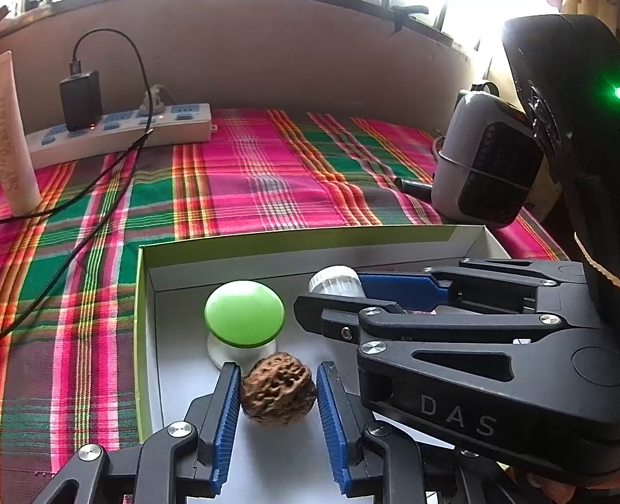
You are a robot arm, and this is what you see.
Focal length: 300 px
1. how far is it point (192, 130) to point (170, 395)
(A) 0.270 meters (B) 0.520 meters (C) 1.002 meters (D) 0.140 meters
(A) 0.270 meters
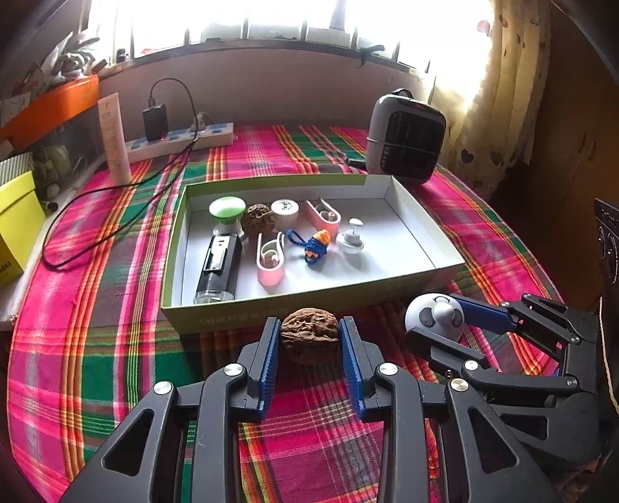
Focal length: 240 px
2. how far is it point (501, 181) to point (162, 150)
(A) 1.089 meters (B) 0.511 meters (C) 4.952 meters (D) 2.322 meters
(A) 1.089 meters
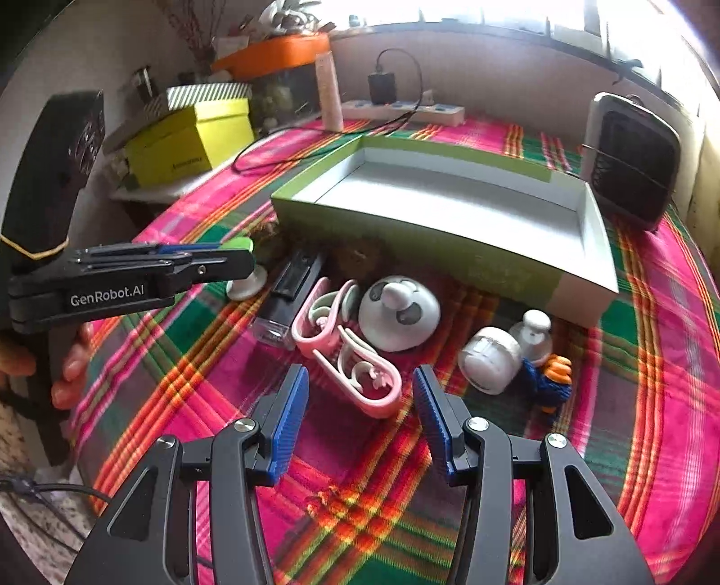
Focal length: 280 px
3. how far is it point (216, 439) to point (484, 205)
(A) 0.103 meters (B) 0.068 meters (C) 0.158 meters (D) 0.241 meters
(D) 0.241 meters
